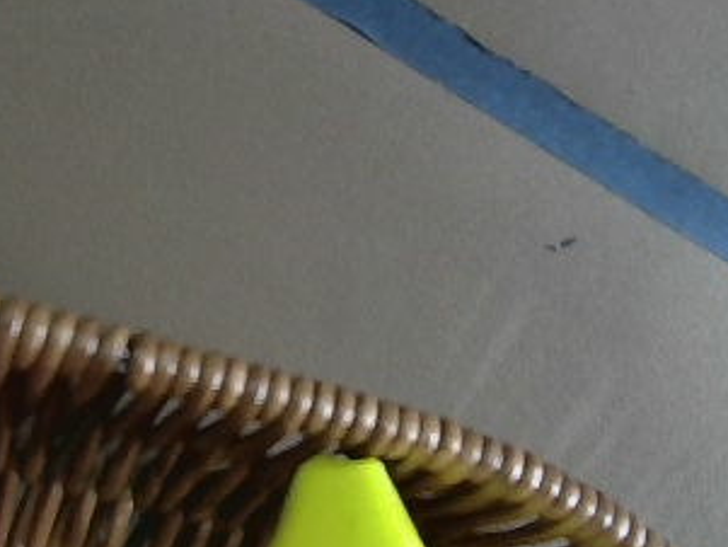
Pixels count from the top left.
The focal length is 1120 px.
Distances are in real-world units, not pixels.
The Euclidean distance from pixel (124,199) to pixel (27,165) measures 1.6 cm.
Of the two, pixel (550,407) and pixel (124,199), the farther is pixel (550,407).
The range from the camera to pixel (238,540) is 19.1 cm.
